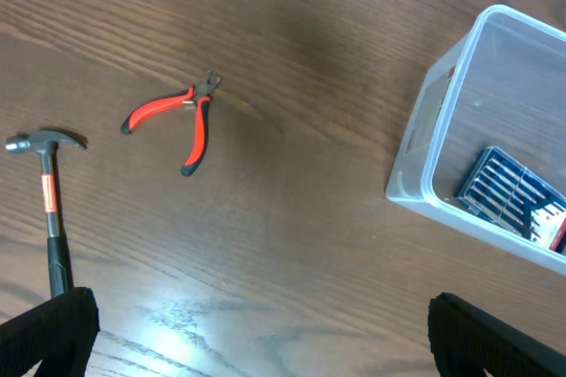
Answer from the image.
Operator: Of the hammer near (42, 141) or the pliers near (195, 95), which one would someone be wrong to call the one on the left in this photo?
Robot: the pliers
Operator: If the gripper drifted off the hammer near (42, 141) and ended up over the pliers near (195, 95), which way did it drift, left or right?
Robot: right
